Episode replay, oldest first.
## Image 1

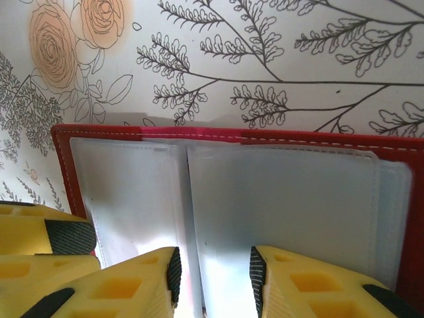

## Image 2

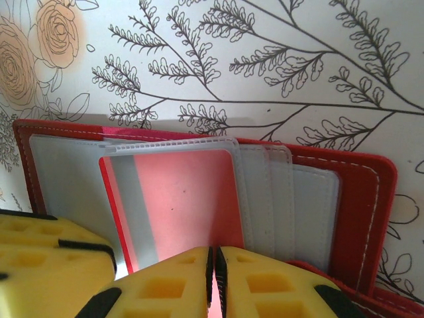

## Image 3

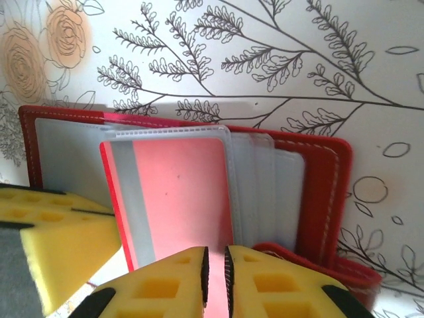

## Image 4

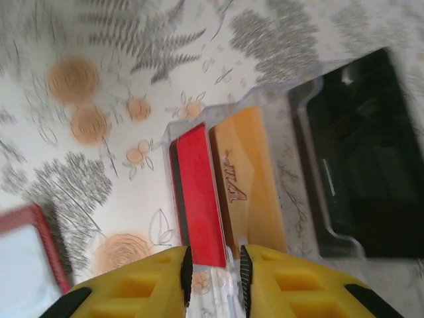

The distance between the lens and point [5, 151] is 19 cm.
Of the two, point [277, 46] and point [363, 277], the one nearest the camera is point [363, 277].
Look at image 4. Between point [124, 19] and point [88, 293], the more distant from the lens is point [124, 19].
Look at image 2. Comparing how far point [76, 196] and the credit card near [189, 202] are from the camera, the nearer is the credit card near [189, 202].
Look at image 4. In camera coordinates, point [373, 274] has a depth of 21 cm.
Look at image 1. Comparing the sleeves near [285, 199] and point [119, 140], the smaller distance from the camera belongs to the sleeves near [285, 199].
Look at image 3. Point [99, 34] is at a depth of 11 cm.
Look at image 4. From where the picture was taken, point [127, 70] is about 21 cm away.
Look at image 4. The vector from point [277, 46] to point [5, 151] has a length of 24 cm.
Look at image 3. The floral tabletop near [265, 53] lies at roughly 8 cm from the camera.
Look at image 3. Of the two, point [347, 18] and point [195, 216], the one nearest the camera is point [347, 18].
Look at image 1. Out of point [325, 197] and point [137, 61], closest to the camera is point [325, 197].
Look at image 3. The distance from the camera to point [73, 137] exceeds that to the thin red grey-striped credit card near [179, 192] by 3 cm.
